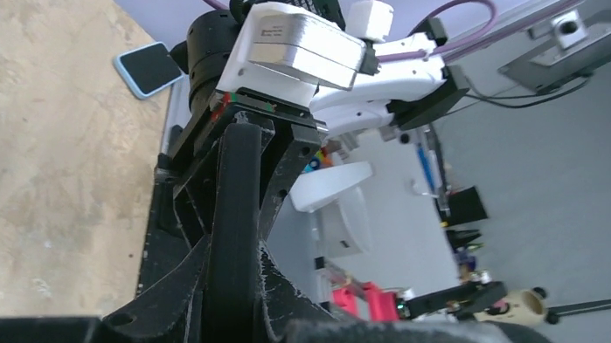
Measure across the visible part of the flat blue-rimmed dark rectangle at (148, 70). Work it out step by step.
Actual size ≈ 7.7 cm
Endpoints: (135, 49), (161, 89)
Size in the image = √((161 - 135)² + (89 - 49)²) = 48 px
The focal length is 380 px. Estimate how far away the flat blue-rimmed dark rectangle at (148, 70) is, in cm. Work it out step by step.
Distance from the camera = focal length · actual size / size in the image = 380 · 7.7 / 48 = 61.0 cm
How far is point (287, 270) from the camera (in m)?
0.799
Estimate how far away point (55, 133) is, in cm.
44.9
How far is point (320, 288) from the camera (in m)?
0.909
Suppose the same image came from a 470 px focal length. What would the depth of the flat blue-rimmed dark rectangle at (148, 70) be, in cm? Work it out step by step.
Distance from the camera = focal length · actual size / size in the image = 470 · 7.7 / 48 = 75.4 cm
